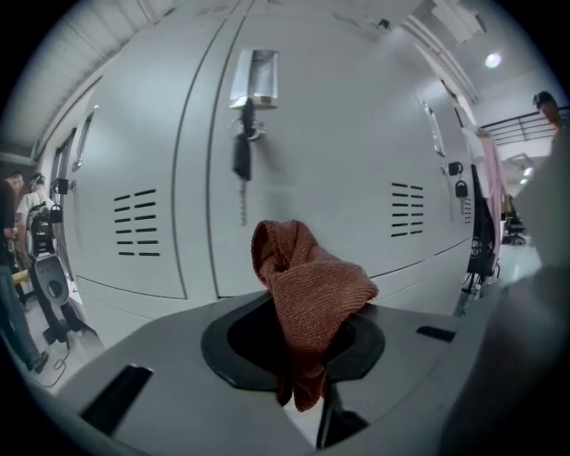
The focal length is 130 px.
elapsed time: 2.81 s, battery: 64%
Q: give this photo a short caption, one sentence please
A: a gripper holds a rust-red cloth in front of pale grey lockers.
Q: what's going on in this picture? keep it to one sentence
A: a wide fisheye view shows a reddish-brown cloth at a gripper in front of grey metal cabinets, with people off to the left and clothes hanging on the right.
Q: The spot at pixel x=340, y=157 or the spot at pixel x=343, y=315, which one's closer?
A: spot at pixel x=343, y=315
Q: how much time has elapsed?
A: 2.81 s
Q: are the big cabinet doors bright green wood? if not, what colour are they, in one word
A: grey
